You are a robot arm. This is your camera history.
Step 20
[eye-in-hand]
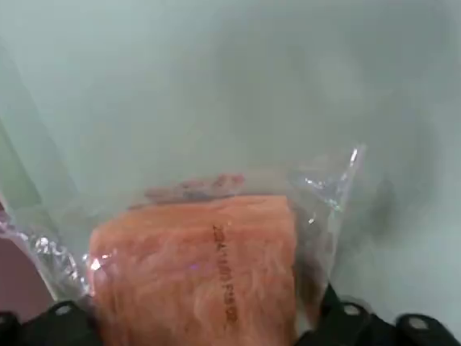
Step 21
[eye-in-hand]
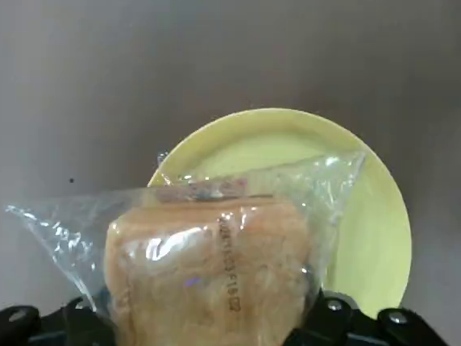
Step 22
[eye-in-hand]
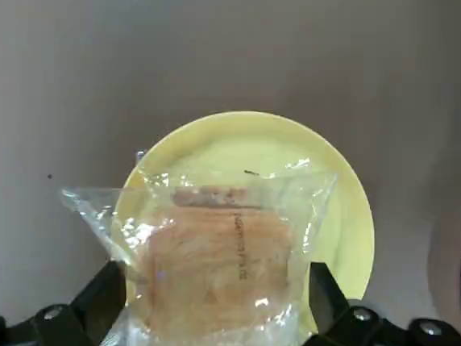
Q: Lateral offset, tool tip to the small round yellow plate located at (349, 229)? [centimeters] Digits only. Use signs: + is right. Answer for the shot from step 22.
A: +9.1
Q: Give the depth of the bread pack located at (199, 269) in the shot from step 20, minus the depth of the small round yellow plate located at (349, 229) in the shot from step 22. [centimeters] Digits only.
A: -12.9
